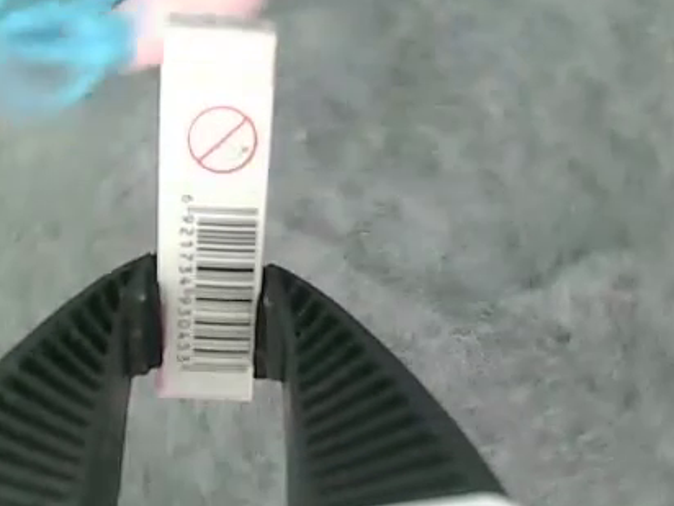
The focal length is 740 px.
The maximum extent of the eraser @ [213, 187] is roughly 7 cm.
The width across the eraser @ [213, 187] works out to 2 cm.
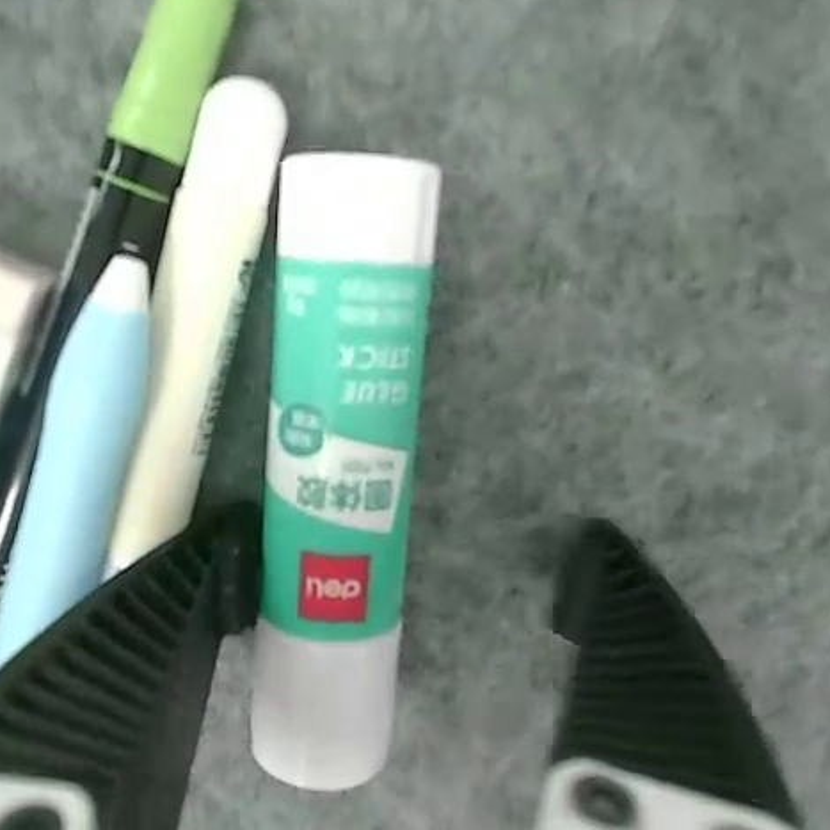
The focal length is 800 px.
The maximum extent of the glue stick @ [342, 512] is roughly 9 cm.
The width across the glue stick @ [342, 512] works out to 2 cm.
